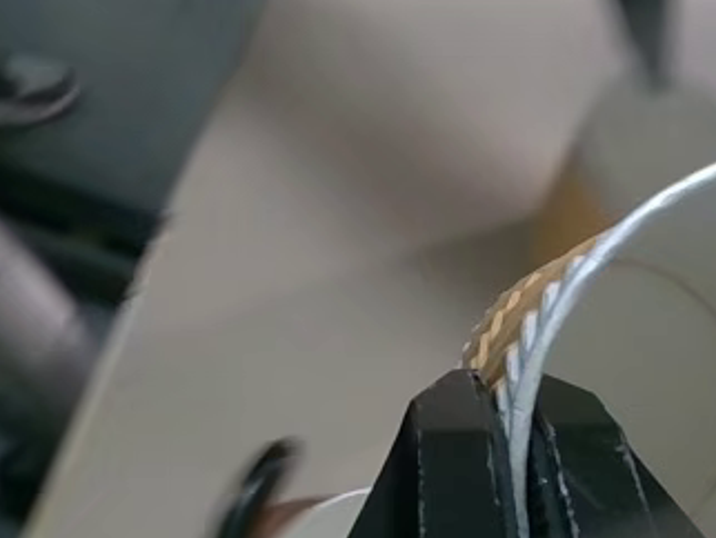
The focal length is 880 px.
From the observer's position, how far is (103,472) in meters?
0.298

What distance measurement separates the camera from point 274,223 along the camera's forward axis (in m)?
0.361

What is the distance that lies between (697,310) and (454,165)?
0.879 feet

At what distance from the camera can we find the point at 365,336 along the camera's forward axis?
344 millimetres

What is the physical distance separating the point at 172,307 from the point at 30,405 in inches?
9.68

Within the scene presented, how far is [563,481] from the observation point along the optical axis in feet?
0.219

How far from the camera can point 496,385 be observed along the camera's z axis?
81 millimetres

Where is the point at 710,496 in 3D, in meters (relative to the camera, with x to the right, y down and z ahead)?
(0.060, 0.038, 0.143)

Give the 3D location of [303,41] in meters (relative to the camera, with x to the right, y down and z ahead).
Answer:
(-0.024, -0.105, 0.414)

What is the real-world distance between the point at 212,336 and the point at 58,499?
78 mm

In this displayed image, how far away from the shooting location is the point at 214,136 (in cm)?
37.7

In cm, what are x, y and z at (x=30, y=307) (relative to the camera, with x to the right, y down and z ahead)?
(-18.0, 2.2, 49.3)

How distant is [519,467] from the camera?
0.072 meters

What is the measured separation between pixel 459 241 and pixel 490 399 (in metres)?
0.299

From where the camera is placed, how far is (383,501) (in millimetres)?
70

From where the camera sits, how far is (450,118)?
1.341ft

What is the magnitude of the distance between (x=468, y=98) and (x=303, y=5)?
0.090m
